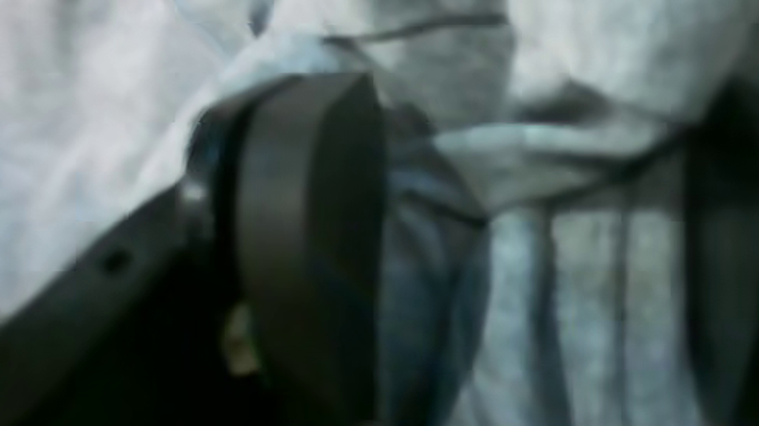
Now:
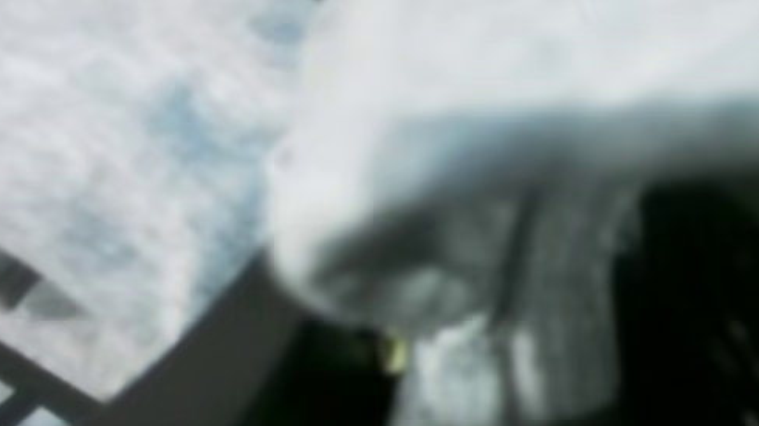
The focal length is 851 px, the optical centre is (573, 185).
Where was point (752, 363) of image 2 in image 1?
on the gripper
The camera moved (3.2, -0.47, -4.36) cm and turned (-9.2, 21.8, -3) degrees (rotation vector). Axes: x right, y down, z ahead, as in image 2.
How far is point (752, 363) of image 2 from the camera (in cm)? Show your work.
Same point in image 1: it moves with the camera, so can't triangulate
Estimated depth ~ 7.0 cm
